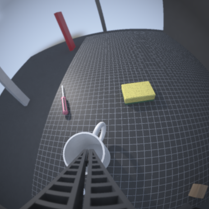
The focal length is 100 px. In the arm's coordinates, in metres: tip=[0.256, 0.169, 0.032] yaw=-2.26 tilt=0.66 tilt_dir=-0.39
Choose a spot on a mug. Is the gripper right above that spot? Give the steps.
Mug: pixel (87, 143)
Going straight down, the gripper lands at: (102, 158)
Error right in the image ≈ -0.027 m
Error up in the image ≈ 0.035 m
Image right, in the arm's axes = (cos(yaw), sin(yaw)) = (cos(-2.26), sin(-2.26)) = (-0.636, -0.772)
Image up, in the arm's axes = (-sin(yaw), cos(yaw)) = (0.772, -0.636)
Move = error right · image right + error up · image up = -0.027 · (-0.636, -0.772) + 0.035 · (0.772, -0.636) = (0.044, -0.001) m
New position = tip + move = (0.256, 0.169) + (0.044, -0.001) = (0.300, 0.168) m
Distance to move = √(0.044² + (-0.001)²) = 0.044 m
Lined up (within 0.02 m)? 0.044 ≥ 0.02, so no
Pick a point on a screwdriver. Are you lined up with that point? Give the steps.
Screwdriver: pixel (64, 104)
Going straight down, the gripper lands at: (102, 158)
Error right in the image ≈ -0.104 m
Error up in the image ≈ 0.163 m
Image right, in the arm's axes = (cos(yaw), sin(yaw)) = (cos(-2.26), sin(-2.26)) = (-0.636, -0.772)
Image up, in the arm's axes = (-sin(yaw), cos(yaw)) = (0.772, -0.636)
Move = error right · image right + error up · image up = -0.104 · (-0.636, -0.772) + 0.163 · (0.772, -0.636) = (0.192, -0.023) m
New position = tip + move = (0.256, 0.169) + (0.192, -0.023) = (0.448, 0.146) m
Distance to move = √(0.192² + (-0.023)²) = 0.193 m
Lined up (within 0.02 m)? 0.193 ≥ 0.02, so no
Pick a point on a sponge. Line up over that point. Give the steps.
Sponge: pixel (137, 92)
Going straight down, the gripper lands at: (102, 158)
Error right in the image ≈ 0.115 m
Error up in the image ≈ 0.147 m
Image right, in the arm's axes = (cos(yaw), sin(yaw)) = (cos(-2.26), sin(-2.26)) = (-0.636, -0.772)
Image up, in the arm's axes = (-sin(yaw), cos(yaw)) = (0.772, -0.636)
Move = error right · image right + error up · image up = 0.115 · (-0.636, -0.772) + 0.147 · (0.772, -0.636) = (0.040, -0.182) m
New position = tip + move = (0.256, 0.169) + (0.040, -0.182) = (0.296, -0.013) m
Distance to move = √(0.040² + (-0.182)²) = 0.186 m
Lined up to begin with (within 0.02 m)? 0.186 ≥ 0.02, so no
